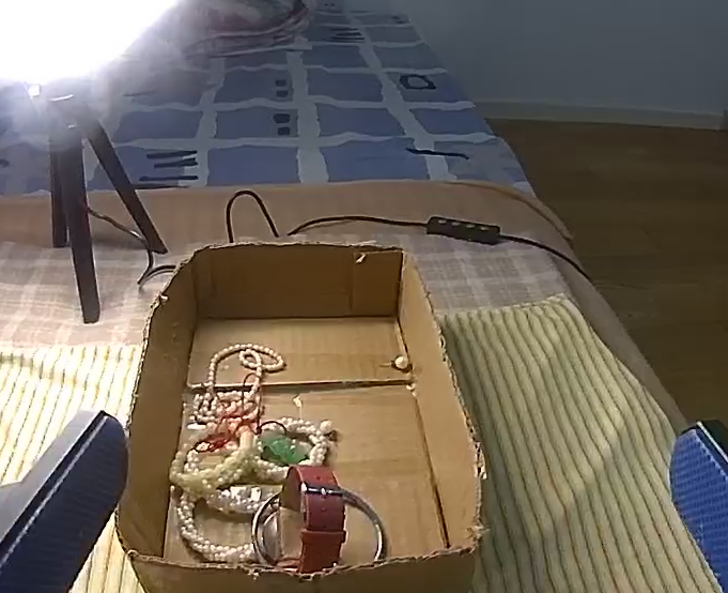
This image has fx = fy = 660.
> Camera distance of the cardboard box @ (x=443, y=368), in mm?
About 389 mm from the camera.
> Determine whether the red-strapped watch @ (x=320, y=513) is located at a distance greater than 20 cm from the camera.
Yes.
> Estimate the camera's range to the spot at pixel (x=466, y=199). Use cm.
69.8 cm, roughly.
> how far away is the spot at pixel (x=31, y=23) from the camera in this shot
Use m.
The spot at pixel (x=31, y=23) sits about 0.412 m away.
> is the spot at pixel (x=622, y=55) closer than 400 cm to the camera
Yes.
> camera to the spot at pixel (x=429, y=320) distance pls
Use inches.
16.6 in, roughly.
